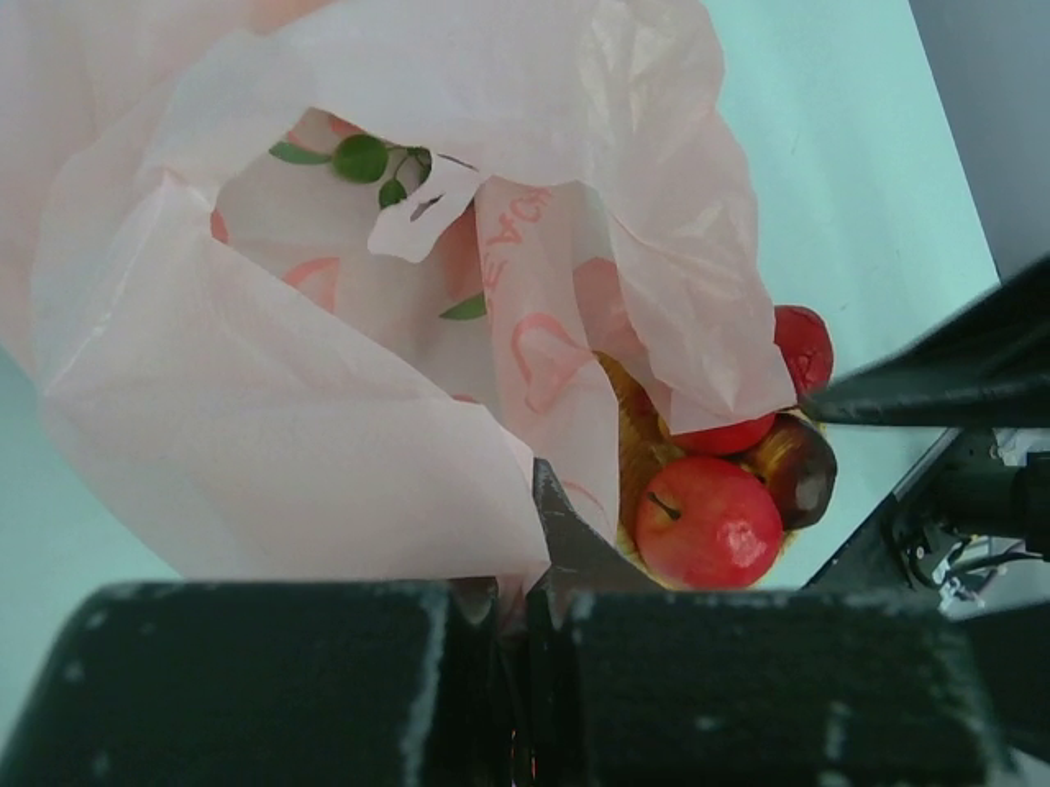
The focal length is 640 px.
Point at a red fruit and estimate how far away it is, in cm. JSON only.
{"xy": [709, 532], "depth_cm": 33.9}
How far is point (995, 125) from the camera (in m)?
0.669
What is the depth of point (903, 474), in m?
0.556
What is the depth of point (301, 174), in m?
0.310
